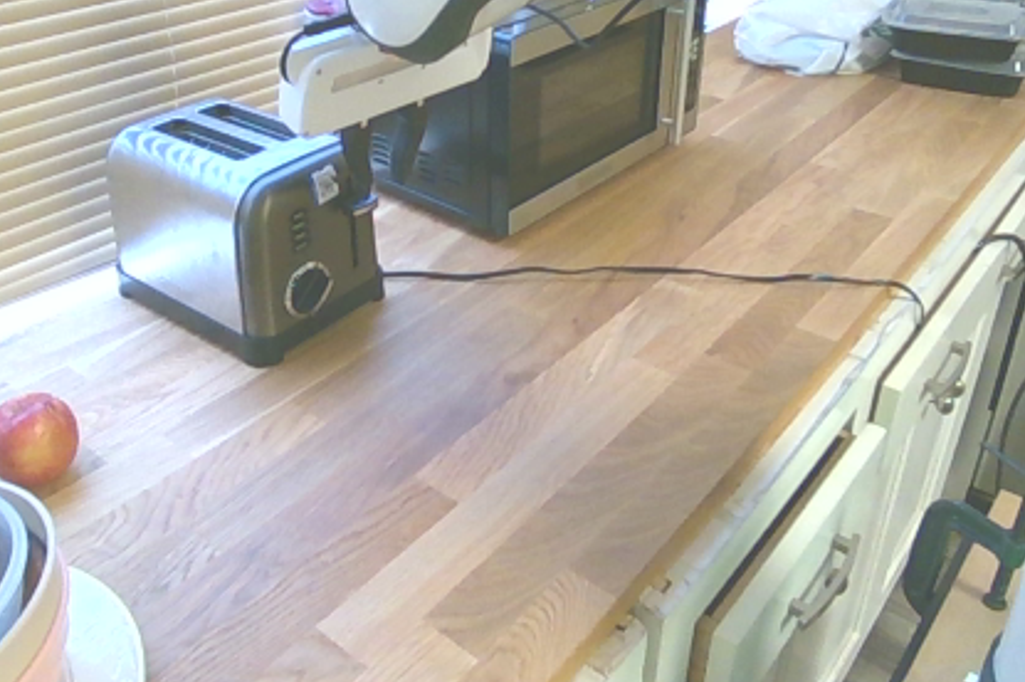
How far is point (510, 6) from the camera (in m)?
0.68
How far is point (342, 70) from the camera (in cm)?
78.3
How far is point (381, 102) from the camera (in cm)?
83.3
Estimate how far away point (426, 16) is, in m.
0.62
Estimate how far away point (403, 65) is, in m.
0.83
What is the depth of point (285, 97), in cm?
79.0
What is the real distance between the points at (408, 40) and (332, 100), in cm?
17.4
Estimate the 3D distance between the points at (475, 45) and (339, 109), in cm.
14.2
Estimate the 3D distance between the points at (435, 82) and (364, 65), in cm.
8.5
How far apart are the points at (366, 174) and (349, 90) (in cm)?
10.6
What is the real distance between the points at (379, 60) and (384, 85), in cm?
2.4
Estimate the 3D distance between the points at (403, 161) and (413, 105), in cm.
6.7
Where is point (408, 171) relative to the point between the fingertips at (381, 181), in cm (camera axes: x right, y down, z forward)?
2.5, -0.9, 0.0
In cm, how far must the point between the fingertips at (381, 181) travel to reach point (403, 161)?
2.8
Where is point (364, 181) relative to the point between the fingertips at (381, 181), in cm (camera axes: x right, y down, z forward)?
-1.2, 0.1, -3.3
